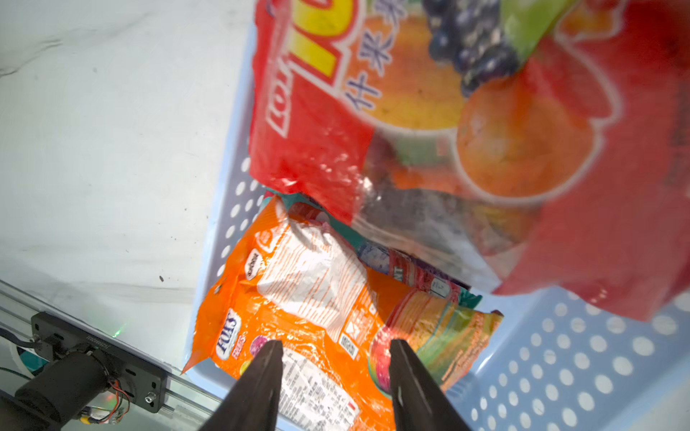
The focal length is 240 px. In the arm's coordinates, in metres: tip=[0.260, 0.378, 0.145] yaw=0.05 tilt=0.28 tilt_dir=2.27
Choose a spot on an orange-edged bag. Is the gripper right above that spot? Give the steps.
Orange-edged bag: at (295, 291)
Spot straight below the gripper: (349, 298)
Gap right in the image: about -0.031 m
Gap up in the image: about 0.000 m
Image right, in the arm's axes = (cos(yaw), sin(yaw)) = (cos(0.05), sin(0.05)) = (0.999, 0.050)
Image up, in the arm's axes = (-sin(yaw), cos(yaw)) = (-0.050, 0.999)
Move = gap right * image right + gap up * image up = -0.031 * (0.999, 0.050) + 0.000 * (-0.050, 0.999) = (-0.031, -0.002) m
Goal = tip + move = (0.260, 0.378) + (-0.031, -0.002) = (0.229, 0.376) m
Length of the move = sqrt((-0.031)^2 + (-0.002)^2) = 0.031 m
Lined up (within 0.02 m)? 0.031 >= 0.02, so no
